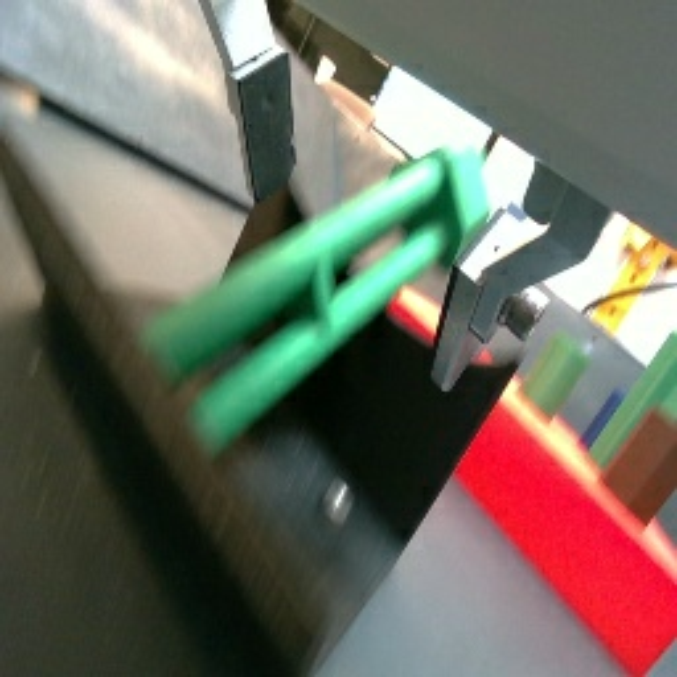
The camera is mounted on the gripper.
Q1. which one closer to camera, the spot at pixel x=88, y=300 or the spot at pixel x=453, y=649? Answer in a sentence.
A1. In this photo, of the spot at pixel x=88, y=300 and the spot at pixel x=453, y=649, the one closer to the camera is the spot at pixel x=88, y=300.

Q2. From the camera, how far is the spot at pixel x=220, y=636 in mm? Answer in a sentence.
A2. The spot at pixel x=220, y=636 appears at a camera distance of 92 millimetres.

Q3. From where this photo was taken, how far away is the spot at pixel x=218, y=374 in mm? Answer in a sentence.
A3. The picture puts the spot at pixel x=218, y=374 at a depth of 153 millimetres.

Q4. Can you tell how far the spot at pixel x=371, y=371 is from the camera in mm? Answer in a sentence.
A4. Measured from the camera, the spot at pixel x=371, y=371 is 158 millimetres away.

